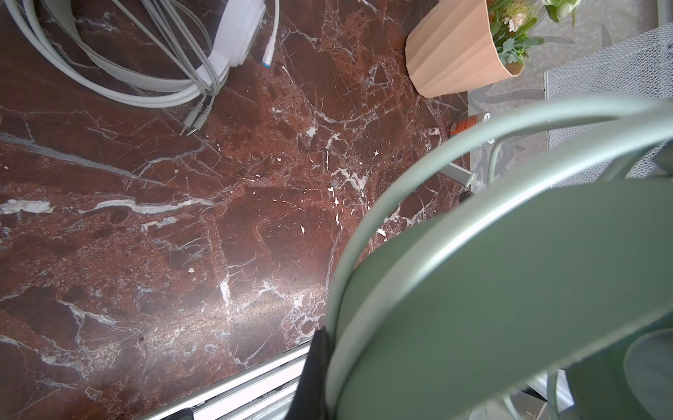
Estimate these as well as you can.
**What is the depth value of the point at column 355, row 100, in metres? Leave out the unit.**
0.466

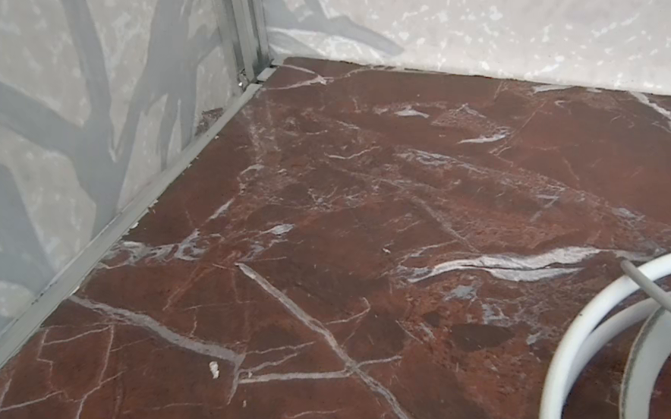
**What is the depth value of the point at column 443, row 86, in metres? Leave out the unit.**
0.400

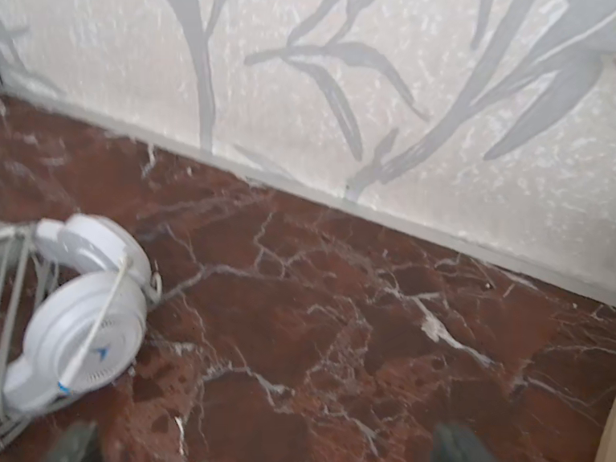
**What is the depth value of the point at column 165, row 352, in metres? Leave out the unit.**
0.503

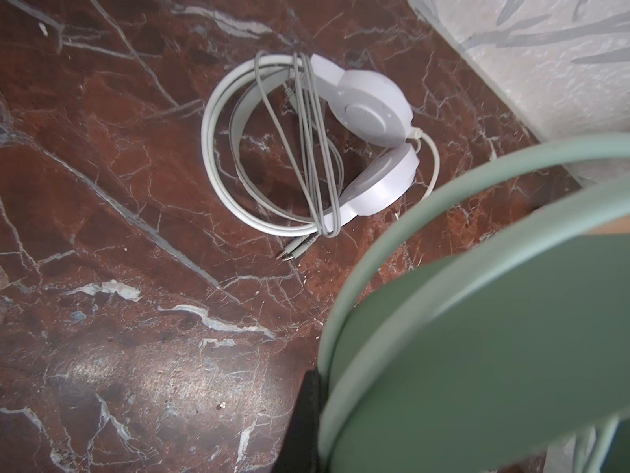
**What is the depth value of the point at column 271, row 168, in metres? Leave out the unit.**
0.311

